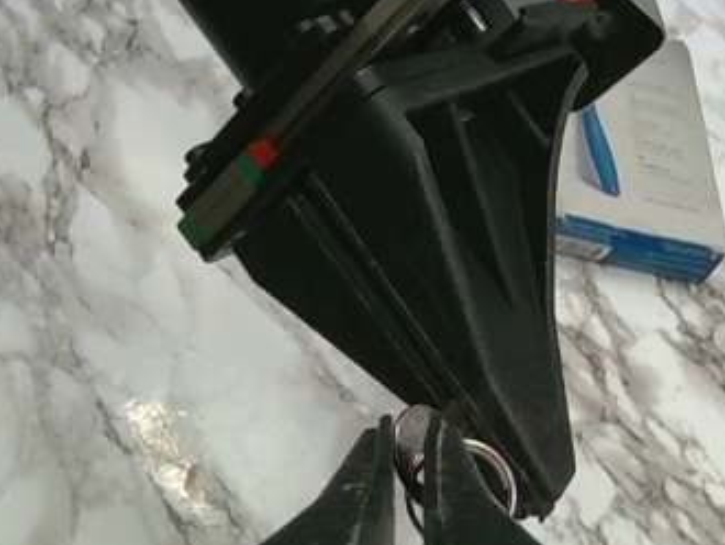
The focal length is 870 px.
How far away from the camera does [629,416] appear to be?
43.1 cm

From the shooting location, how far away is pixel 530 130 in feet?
0.666

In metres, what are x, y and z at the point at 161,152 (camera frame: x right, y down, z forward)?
(-0.107, -0.063, 0.482)

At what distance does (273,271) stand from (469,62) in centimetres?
5.9

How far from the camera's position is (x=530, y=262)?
190mm

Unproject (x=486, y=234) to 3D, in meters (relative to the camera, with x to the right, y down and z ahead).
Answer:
(0.025, -0.008, 0.172)

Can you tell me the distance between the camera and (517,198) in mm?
200

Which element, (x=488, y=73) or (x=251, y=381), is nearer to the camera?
(x=488, y=73)

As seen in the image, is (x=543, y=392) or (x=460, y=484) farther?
(x=543, y=392)

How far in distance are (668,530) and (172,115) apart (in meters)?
0.345

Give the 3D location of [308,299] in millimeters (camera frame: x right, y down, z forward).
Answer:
(-11, 6, 177)

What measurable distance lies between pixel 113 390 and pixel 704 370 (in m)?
0.307

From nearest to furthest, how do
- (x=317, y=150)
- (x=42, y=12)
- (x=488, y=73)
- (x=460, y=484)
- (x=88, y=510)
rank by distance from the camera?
(x=460, y=484) → (x=317, y=150) → (x=488, y=73) → (x=88, y=510) → (x=42, y=12)

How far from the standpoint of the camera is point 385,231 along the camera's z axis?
16.0 centimetres

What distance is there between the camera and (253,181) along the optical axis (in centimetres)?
17.4

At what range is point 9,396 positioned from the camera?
1.249 ft

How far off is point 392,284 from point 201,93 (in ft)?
1.249

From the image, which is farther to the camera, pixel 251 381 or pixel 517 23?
pixel 251 381

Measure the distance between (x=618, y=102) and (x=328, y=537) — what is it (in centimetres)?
48.5

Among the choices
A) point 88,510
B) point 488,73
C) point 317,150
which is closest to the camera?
point 317,150

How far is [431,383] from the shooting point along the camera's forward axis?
0.166 m

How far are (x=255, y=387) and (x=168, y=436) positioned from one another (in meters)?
0.045

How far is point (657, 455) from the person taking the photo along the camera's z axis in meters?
0.420
